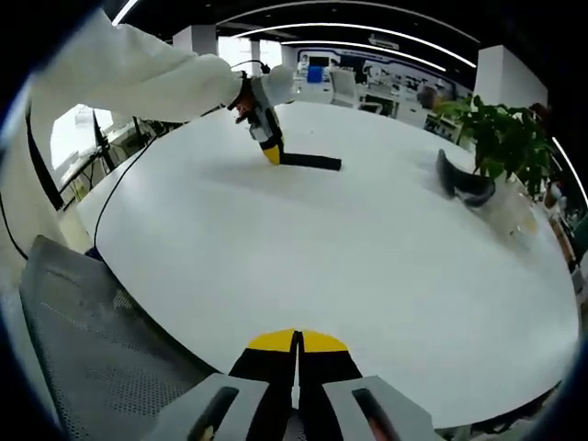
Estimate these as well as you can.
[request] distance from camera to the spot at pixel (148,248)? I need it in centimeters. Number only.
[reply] 24.6
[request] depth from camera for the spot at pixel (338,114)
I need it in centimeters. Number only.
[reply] 73.7
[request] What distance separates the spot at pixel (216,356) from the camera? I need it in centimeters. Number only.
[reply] 15.8
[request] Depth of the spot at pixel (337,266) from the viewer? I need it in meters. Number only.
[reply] 0.234
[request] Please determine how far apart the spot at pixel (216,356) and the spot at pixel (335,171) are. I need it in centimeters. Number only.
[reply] 37.9
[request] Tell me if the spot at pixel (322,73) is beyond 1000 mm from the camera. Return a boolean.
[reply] True
